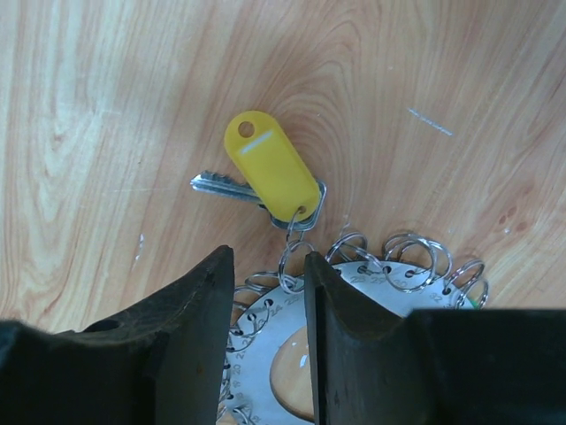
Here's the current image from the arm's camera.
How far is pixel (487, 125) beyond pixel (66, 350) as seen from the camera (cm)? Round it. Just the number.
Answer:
11
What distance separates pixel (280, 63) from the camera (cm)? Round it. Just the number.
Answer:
13
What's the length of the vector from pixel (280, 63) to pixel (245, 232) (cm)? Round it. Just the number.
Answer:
7
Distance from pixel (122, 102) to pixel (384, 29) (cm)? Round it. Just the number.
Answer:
10
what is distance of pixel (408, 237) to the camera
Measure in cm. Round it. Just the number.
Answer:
17
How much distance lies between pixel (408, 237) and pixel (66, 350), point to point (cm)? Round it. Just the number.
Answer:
15
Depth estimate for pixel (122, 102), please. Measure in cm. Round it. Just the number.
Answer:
13
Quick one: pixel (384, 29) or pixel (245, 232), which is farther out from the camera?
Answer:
pixel (245, 232)
